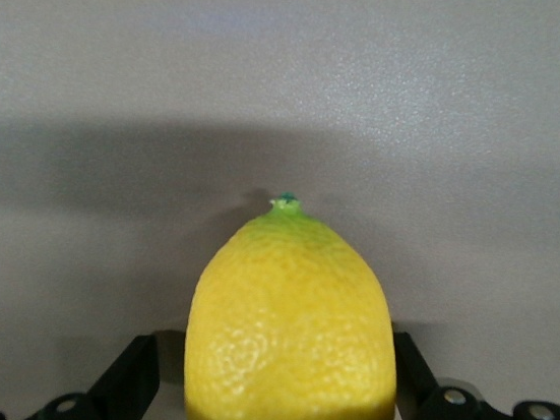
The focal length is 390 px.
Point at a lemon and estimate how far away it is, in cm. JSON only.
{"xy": [290, 354], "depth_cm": 8.8}
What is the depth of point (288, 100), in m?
0.131
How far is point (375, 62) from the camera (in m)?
0.130
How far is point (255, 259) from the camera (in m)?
0.099
